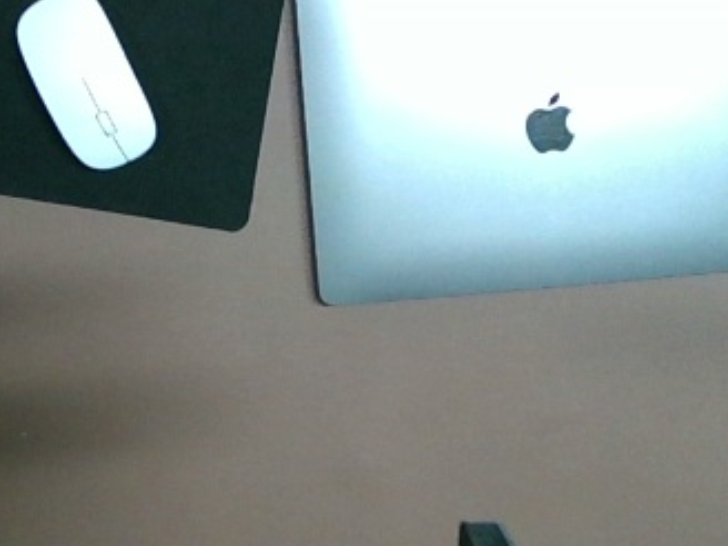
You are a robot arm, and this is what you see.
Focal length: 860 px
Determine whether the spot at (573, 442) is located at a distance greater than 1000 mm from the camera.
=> No.
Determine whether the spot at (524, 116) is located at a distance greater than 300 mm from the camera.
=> Yes.
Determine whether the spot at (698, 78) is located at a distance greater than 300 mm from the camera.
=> Yes.
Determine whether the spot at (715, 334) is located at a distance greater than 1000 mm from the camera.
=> No.
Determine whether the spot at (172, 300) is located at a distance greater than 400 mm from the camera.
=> Yes.
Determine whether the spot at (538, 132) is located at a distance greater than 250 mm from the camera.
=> Yes.
